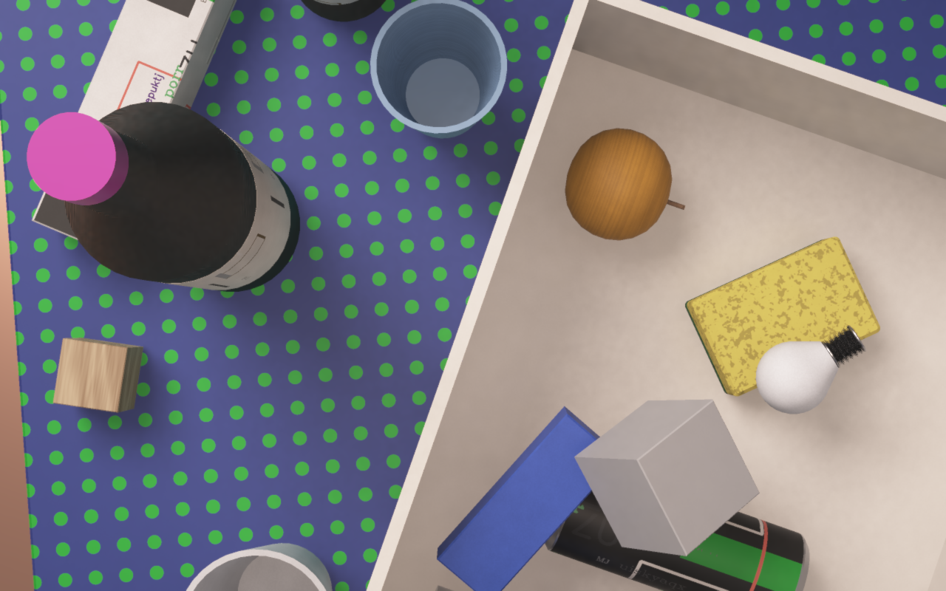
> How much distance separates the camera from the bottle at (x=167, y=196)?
Somewhere near 0.519 m.
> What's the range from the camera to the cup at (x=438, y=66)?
That's 0.749 m.
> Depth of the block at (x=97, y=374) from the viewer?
Around 0.714 m.
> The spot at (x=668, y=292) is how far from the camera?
Roughly 0.747 m.
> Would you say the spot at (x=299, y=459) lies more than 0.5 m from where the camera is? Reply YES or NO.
YES
